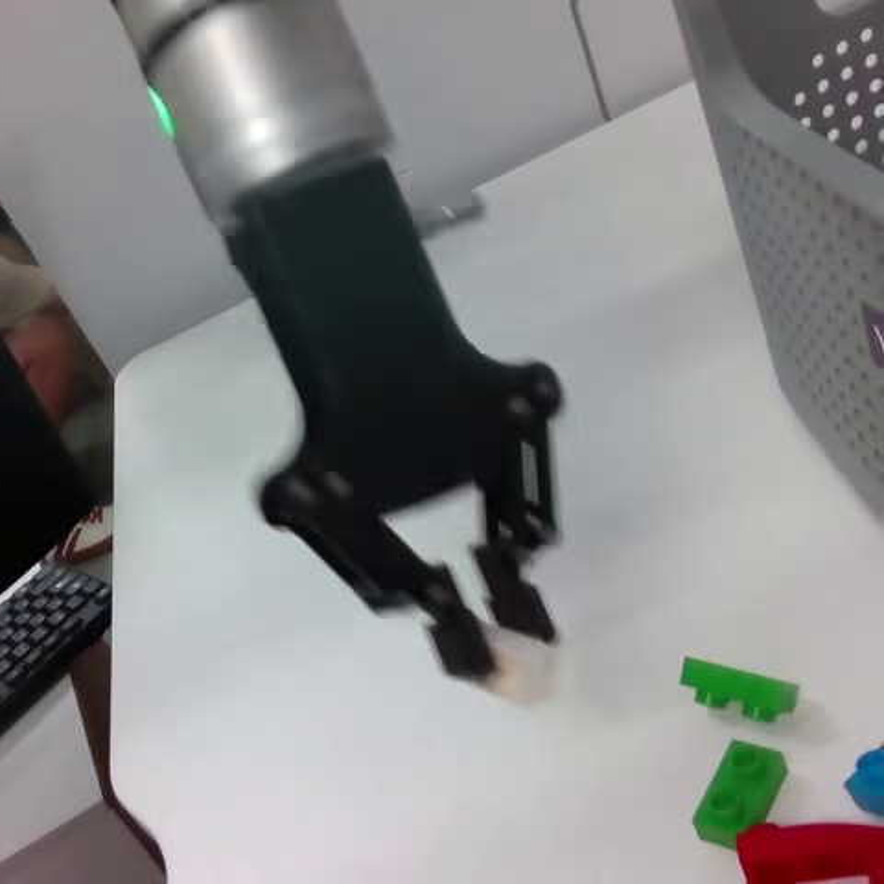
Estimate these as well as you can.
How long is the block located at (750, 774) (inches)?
1.2
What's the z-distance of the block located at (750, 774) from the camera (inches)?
13.0
